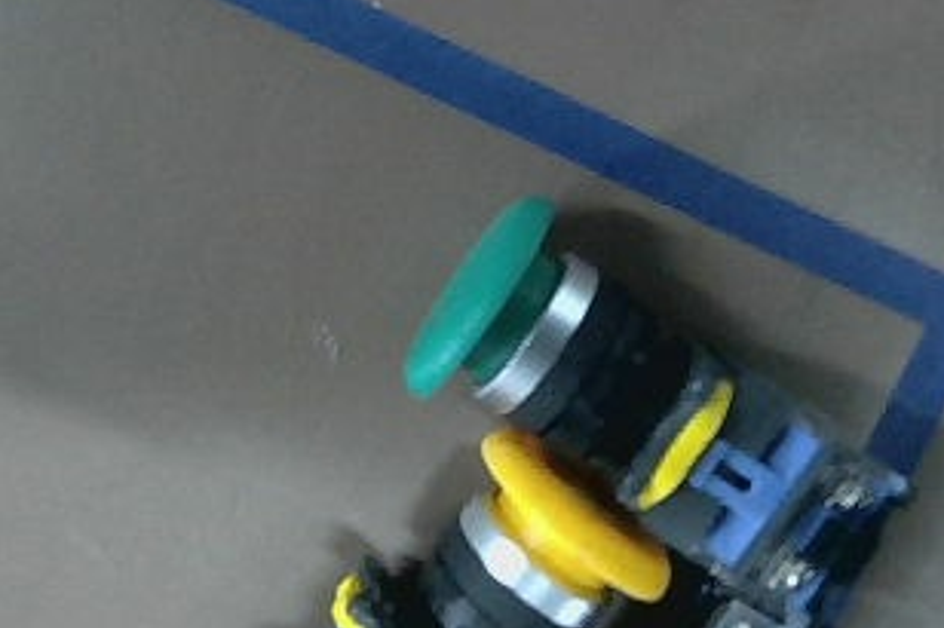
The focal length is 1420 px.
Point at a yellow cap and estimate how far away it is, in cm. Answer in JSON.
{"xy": [574, 534], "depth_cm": 22.2}
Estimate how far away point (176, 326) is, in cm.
25.1
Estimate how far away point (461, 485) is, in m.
0.257
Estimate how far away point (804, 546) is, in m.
0.227
